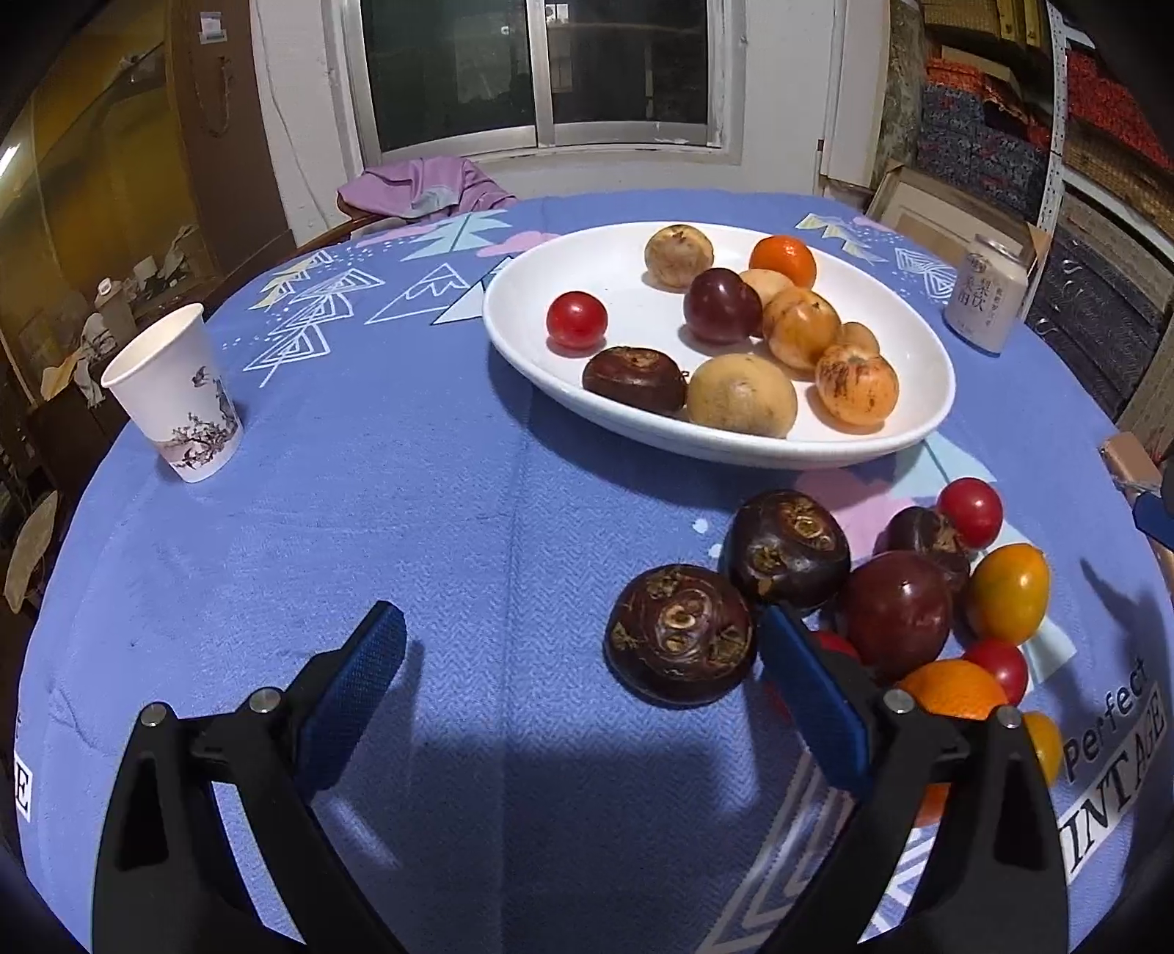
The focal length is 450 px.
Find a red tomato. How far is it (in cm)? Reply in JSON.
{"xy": [577, 320], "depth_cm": 20.4}
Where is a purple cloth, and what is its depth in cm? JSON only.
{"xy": [426, 184], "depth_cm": 81.0}
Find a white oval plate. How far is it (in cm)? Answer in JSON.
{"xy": [918, 434], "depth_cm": 13.2}
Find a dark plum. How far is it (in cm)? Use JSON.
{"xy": [721, 305], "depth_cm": 19.7}
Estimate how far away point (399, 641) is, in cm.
10.8
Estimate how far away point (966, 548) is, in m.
0.122
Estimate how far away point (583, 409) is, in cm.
15.5
